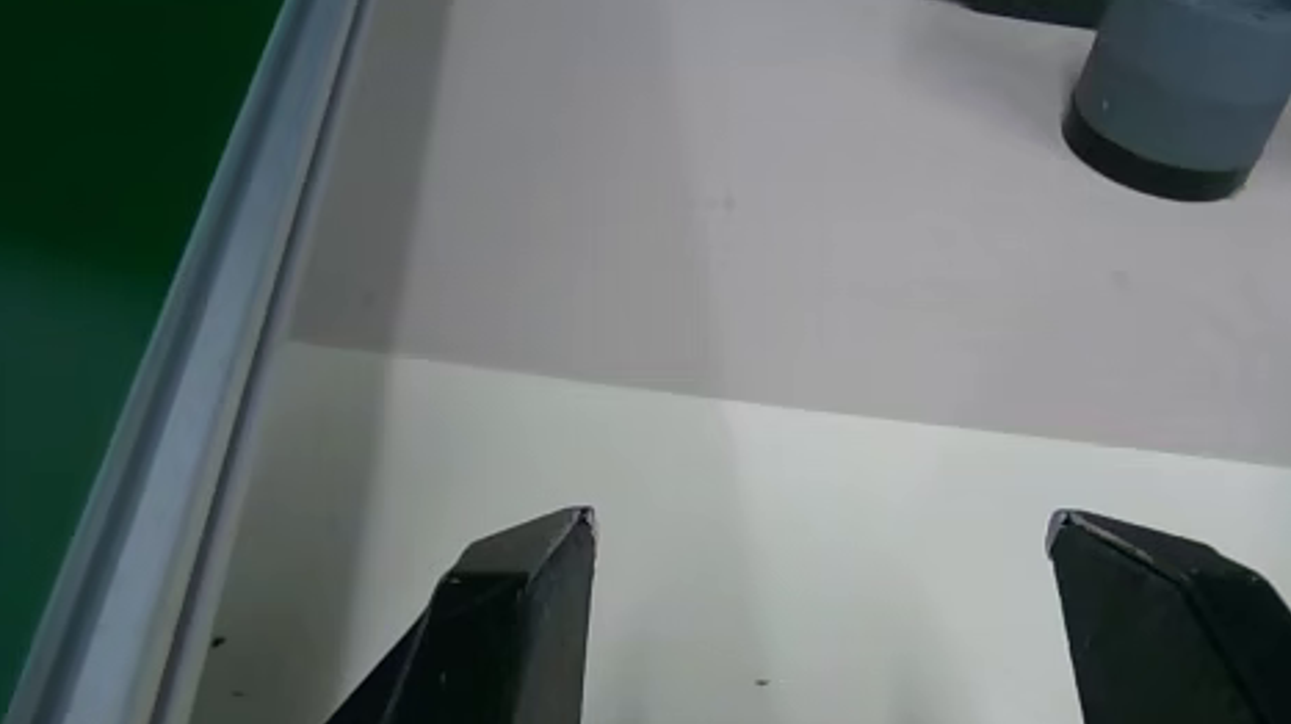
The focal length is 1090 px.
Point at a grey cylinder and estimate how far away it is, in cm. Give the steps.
Location: (1209, 37)
Opposite edges: (1099, 32), (1284, 106)
Apparent size = √((1284 - 1099)² + (106 - 32)²) = 199 px
Real size ≈ 5.6 cm
Distance = focal length · real size / apparent size = 1090 · 5.6 / 199 = 30.7 cm
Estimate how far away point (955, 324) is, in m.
0.259
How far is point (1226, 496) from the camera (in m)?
0.230
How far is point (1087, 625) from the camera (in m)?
0.097
